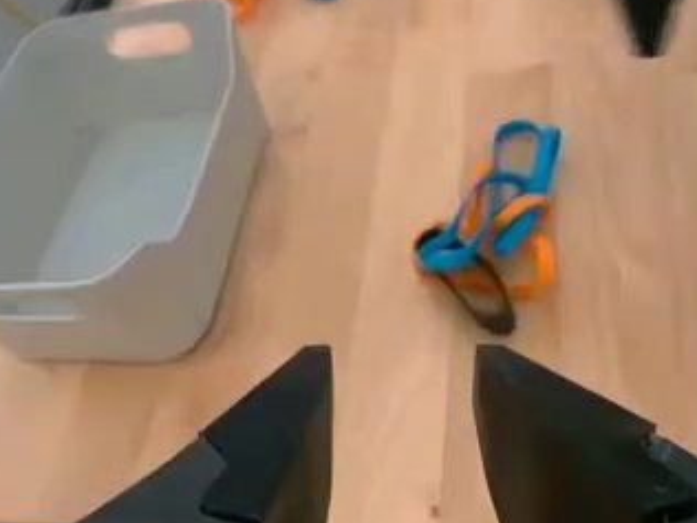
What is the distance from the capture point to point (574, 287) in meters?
0.32

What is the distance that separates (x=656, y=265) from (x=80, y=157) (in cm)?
34.6

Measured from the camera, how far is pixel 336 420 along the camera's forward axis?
1.030 feet

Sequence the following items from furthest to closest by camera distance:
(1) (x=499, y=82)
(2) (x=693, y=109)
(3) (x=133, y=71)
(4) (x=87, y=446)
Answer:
(3) (x=133, y=71)
(1) (x=499, y=82)
(2) (x=693, y=109)
(4) (x=87, y=446)

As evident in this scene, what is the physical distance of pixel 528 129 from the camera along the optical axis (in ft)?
1.25

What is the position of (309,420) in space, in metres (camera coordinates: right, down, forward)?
(-0.004, 0.018, 0.079)

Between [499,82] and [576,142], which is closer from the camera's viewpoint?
[576,142]

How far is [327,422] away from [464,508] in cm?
20.7

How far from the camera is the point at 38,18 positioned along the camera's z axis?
7.889ft

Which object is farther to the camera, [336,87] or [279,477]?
[336,87]

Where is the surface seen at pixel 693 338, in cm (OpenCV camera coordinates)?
(14.1, 3.2, 29.3)

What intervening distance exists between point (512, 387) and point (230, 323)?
28.2 centimetres

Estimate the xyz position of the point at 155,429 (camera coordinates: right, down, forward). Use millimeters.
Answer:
(-91, 79, 337)

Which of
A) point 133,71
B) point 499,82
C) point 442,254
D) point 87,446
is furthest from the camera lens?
point 133,71

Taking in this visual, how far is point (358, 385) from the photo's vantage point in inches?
12.66

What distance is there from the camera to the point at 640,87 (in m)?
0.38

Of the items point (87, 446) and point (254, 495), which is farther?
point (87, 446)

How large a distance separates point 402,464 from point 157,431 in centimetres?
11.9

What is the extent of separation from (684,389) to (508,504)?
0.22m

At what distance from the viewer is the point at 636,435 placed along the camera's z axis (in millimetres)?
76

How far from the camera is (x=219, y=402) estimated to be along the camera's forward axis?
0.34 metres

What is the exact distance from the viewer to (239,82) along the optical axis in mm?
392

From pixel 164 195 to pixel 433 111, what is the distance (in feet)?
0.55
